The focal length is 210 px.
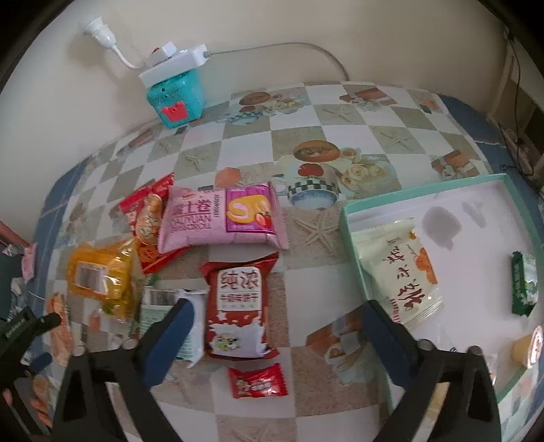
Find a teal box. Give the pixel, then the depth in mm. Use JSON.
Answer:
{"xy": [177, 95], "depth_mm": 234}

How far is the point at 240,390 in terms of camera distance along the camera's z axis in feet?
0.393

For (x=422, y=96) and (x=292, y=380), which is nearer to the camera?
(x=292, y=380)

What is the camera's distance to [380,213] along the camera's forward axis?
0.548 feet

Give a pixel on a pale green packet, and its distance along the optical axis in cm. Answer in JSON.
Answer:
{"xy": [400, 268], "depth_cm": 13.3}

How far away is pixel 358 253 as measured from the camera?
14.8 centimetres

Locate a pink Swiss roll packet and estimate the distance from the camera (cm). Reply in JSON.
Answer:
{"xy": [221, 214], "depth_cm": 15.2}

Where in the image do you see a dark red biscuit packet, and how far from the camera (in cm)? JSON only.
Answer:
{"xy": [237, 306], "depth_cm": 13.5}

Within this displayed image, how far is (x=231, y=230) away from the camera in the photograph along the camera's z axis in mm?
154

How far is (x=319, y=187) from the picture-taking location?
19.6 cm

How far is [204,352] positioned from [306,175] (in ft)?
0.603

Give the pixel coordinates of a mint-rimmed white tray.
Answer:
(354, 238)

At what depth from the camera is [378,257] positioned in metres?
0.141

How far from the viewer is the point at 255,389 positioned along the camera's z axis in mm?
119

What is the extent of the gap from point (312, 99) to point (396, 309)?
0.306 meters

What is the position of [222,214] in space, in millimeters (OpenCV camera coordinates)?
(-39, -19, 152)

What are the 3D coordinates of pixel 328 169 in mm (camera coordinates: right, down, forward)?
(55, -73, 204)

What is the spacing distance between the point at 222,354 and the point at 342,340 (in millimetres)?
87

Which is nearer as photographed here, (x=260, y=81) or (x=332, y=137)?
(x=332, y=137)

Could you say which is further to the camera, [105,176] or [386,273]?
[105,176]

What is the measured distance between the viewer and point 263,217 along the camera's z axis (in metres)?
0.161

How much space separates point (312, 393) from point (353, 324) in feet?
0.204

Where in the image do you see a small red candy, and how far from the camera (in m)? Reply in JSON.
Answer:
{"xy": [258, 380], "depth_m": 0.122}
